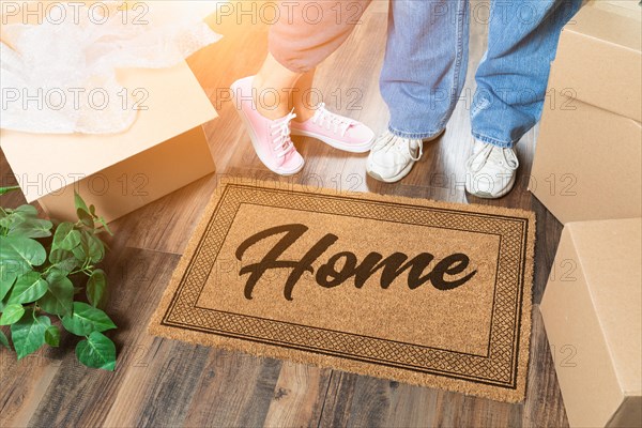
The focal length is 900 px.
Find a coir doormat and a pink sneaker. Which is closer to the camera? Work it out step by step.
Coir doormat: at (362, 286), depth ≈ 187.3 cm
Pink sneaker: at (268, 133), depth ≈ 210.3 cm
Compare the depths: 187.3 < 210.3
Answer: coir doormat
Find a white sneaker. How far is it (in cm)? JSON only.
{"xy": [394, 156], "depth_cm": 205.6}
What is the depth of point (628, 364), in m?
1.492
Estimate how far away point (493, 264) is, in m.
1.886
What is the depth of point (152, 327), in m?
1.840
